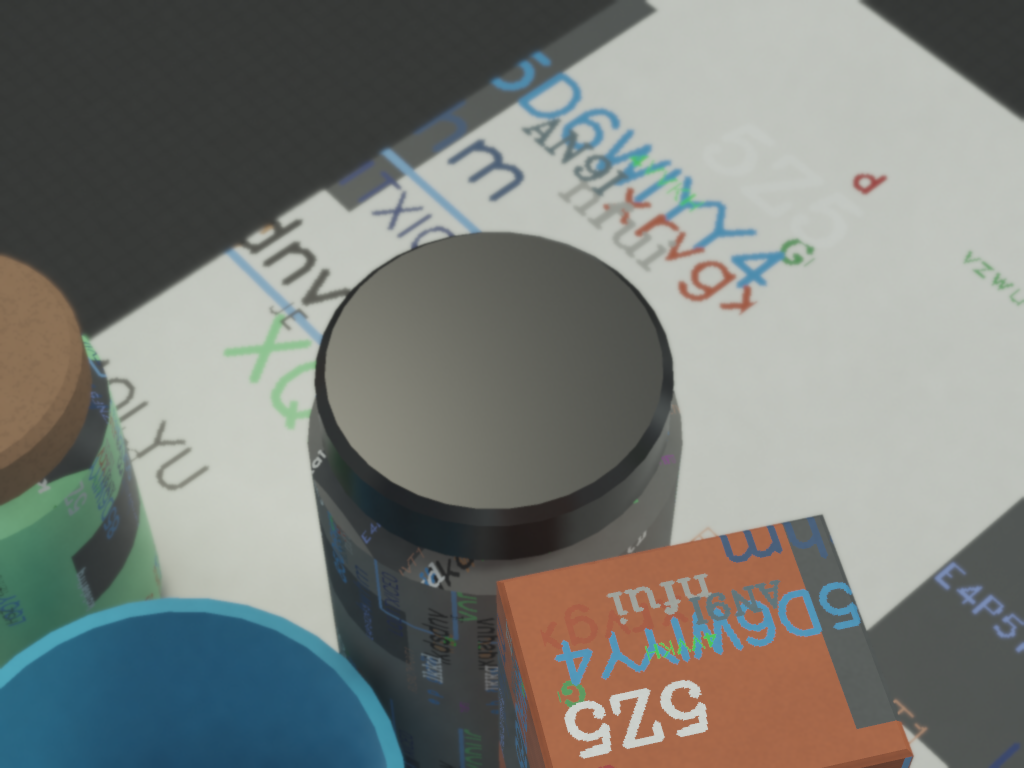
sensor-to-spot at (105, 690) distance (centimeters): 39.9
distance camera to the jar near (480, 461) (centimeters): 33.0
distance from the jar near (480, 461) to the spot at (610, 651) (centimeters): 7.9
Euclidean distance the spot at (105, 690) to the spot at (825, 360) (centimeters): 21.1
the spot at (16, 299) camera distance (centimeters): 40.7
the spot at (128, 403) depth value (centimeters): 51.3
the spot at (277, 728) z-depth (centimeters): 41.7
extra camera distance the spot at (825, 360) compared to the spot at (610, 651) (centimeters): 26.4
